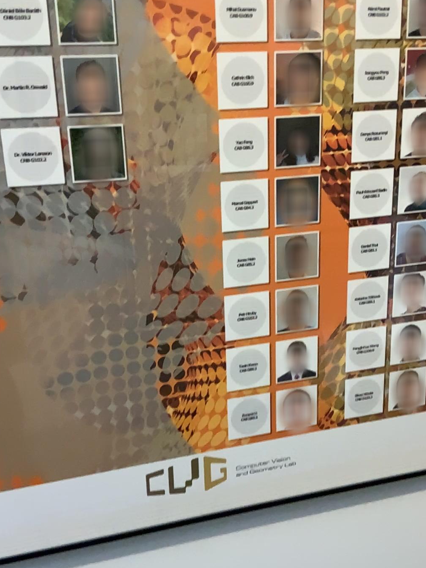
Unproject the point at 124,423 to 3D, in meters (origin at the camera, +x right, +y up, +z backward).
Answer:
(-0.14, -0.22, -1.05)

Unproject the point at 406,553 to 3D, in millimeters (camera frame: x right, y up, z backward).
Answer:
(381, -531, -1323)

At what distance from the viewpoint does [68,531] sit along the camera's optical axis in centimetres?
107

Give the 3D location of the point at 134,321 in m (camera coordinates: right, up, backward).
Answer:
(-0.12, -0.06, -1.01)

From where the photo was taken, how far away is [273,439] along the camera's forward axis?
44.8 inches

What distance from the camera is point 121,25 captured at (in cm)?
90

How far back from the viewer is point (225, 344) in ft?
3.49

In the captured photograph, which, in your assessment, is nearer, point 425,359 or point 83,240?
point 83,240

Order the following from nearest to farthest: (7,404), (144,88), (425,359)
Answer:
(144,88) < (7,404) < (425,359)

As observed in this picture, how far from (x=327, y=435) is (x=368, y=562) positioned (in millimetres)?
324

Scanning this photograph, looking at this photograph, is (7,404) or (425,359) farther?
(425,359)

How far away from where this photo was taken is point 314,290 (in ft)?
3.56

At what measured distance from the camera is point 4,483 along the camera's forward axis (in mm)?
1019

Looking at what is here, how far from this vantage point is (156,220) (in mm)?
980

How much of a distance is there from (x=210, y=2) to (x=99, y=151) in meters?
0.25

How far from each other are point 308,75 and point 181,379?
1.63 feet

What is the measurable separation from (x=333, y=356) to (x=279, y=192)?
11.7 inches

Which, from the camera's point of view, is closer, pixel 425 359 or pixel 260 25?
pixel 260 25

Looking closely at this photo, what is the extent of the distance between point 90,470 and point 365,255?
1.83ft

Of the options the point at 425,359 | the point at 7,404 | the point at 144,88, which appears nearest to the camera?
the point at 144,88

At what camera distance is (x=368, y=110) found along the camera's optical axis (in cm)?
103

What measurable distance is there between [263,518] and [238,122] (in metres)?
0.69

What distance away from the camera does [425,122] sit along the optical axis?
107 centimetres
